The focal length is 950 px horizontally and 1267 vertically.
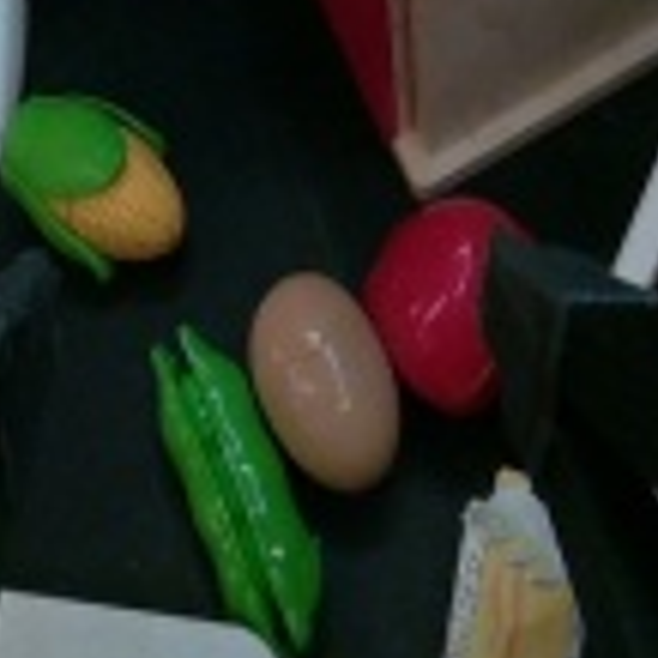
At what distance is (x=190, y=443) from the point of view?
31.5cm

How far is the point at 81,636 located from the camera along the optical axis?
29.5cm

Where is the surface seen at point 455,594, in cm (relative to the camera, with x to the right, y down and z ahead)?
(3.5, 5.6, 28.5)

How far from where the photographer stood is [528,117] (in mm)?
362

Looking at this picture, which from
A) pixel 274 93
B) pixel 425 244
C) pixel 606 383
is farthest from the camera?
pixel 274 93

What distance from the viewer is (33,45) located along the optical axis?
42.9 cm

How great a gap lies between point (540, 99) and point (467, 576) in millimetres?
146

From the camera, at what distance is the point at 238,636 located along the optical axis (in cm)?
28.6

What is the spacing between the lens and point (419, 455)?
326 mm

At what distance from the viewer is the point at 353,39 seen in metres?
0.367

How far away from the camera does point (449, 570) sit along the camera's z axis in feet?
1.024

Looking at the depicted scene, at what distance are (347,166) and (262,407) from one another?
93 mm

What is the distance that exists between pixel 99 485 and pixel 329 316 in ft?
0.322

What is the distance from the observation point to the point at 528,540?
0.278 m

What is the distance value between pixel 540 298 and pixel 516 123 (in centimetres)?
24.3

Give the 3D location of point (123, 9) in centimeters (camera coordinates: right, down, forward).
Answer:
(-9.6, -11.2, 42.9)

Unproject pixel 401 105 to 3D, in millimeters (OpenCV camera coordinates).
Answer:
(26, -61, 346)

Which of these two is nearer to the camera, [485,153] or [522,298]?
[522,298]

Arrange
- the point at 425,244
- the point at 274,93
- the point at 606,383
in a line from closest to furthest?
the point at 606,383 < the point at 425,244 < the point at 274,93

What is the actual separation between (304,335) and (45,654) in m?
0.110

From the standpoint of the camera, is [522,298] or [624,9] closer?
[522,298]

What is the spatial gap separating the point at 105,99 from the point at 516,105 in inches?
6.86
